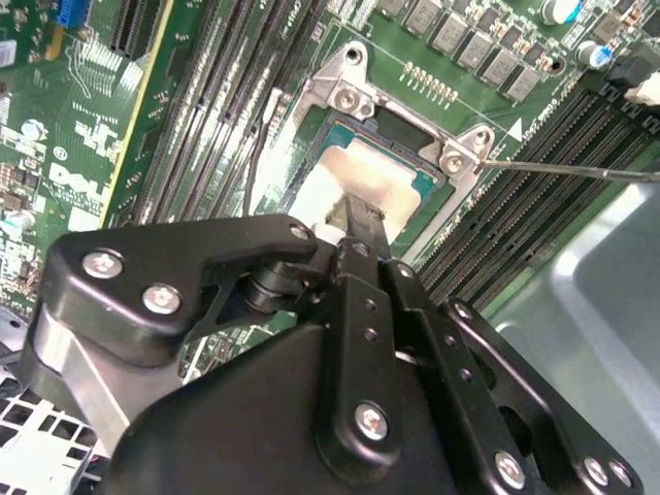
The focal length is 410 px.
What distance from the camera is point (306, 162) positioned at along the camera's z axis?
15.8cm

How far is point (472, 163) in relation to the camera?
15.7 centimetres

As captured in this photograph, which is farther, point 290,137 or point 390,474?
point 290,137

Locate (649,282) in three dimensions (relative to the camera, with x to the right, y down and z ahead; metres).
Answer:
(0.113, 0.013, 0.142)

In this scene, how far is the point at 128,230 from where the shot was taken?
0.259ft

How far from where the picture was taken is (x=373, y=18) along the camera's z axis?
134 mm

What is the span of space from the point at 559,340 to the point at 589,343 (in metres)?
0.013

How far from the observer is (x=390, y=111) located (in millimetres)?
148

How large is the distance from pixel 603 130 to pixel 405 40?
81mm

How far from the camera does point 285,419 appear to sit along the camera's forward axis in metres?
0.063

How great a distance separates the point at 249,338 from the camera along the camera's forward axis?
0.213 m

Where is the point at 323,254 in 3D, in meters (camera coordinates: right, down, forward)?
(-0.002, 0.003, 0.119)

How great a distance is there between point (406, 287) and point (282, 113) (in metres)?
0.079

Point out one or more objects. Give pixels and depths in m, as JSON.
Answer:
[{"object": "processor socket", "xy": [345, 99], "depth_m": 0.144}]

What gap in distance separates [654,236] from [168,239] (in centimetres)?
16.6

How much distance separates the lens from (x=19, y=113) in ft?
0.504

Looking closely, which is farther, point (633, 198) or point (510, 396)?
point (633, 198)

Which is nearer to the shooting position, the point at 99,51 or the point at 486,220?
the point at 99,51
